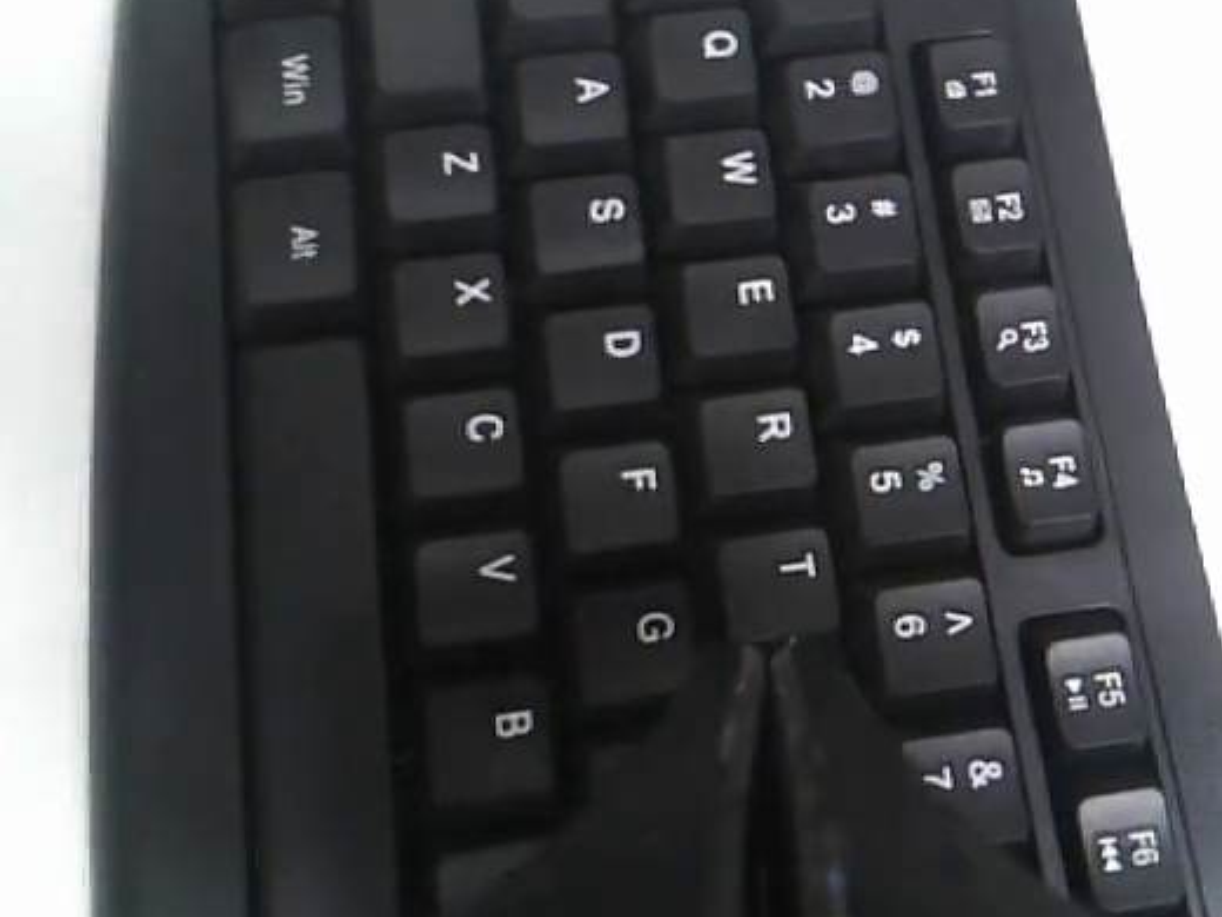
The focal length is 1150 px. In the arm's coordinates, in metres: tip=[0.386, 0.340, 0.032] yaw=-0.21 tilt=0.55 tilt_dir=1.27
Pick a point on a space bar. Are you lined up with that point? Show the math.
Space bar: pixel (320, 751)
Spot straight below the gripper: (747, 770)
Gap right in the picture: about -0.052 m
Gap up in the picture: about 0.002 m
Picture right, in the arm's axes = (cos(yaw), sin(yaw)) = (cos(-0.21), sin(-0.21)) = (0.978, -0.208)
Picture up, in the arm's axes = (-sin(yaw), cos(yaw)) = (0.208, 0.978)
Move = gap right * picture right + gap up * picture up = -0.052 * (0.978, -0.208) + 0.002 * (0.208, 0.978) = (-0.050, 0.013) m
New position = tip + move = (0.386, 0.340) + (-0.050, 0.013) = (0.336, 0.353) m
Distance to move = sqrt((-0.050)^2 + 0.013^2) = 0.052 m
Lined up (within 0.02 m)? 0.052 >= 0.02, so no
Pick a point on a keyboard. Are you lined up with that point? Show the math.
Keyboard: pixel (598, 311)
Spot straight below the gripper: (747, 770)
Gap right in the picture: about -0.021 m
Gap up in the picture: about 0.059 m
Picture right, in the arm's axes = (cos(yaw), sin(yaw)) = (cos(-0.21), sin(-0.21)) = (0.978, -0.208)
Picture up, in the arm's axes = (-sin(yaw), cos(yaw)) = (0.208, 0.978)
Move = gap right * picture right + gap up * picture up = -0.021 * (0.978, -0.208) + 0.059 * (0.208, 0.978) = (-0.008, 0.062) m
New position = tip + move = (0.386, 0.340) + (-0.008, 0.062) = (0.378, 0.402) m
Distance to move = sqrt((-0.008)^2 + 0.062^2) = 0.063 m
Lined up (within 0.02 m)? 0.063 >= 0.02, so no
